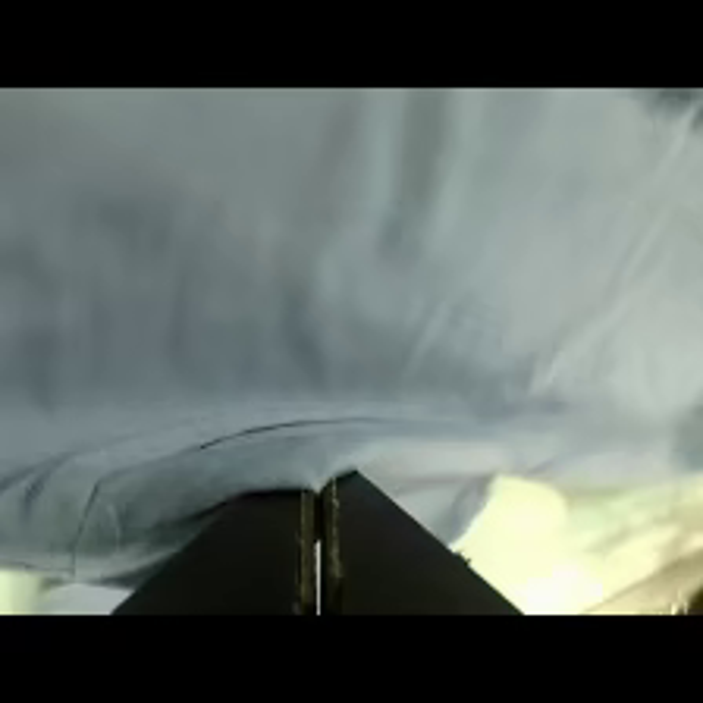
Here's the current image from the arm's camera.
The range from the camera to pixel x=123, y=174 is 18 cm.
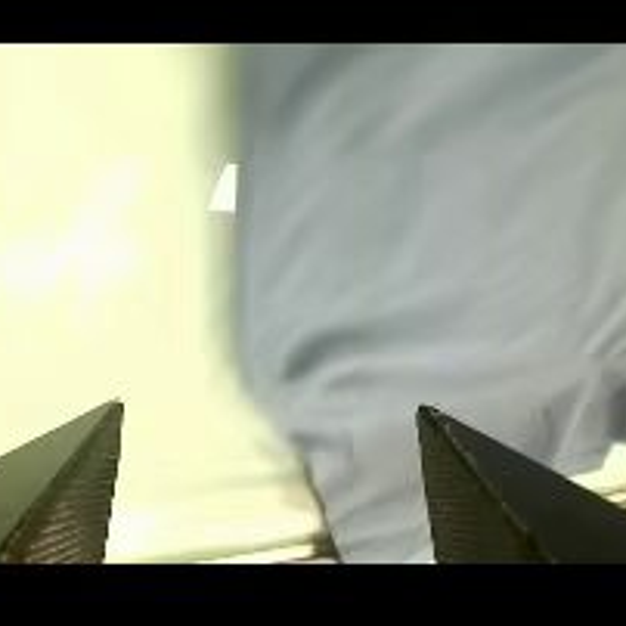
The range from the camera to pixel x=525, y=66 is 20 cm.
